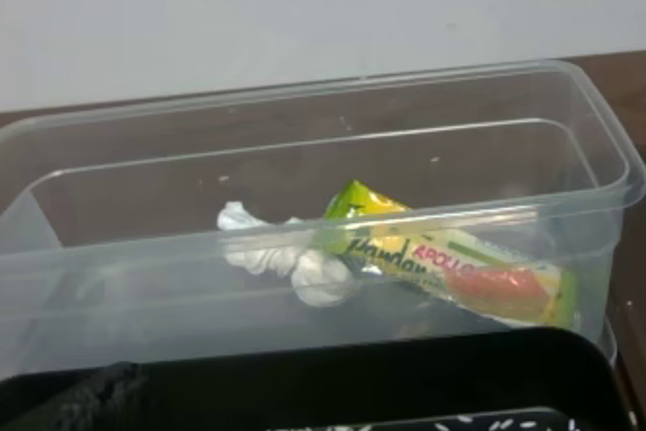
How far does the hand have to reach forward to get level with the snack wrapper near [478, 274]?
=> around 13.9 centimetres
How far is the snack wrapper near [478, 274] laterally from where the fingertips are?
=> right by 2.5 centimetres
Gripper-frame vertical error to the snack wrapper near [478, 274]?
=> down by 7.7 centimetres
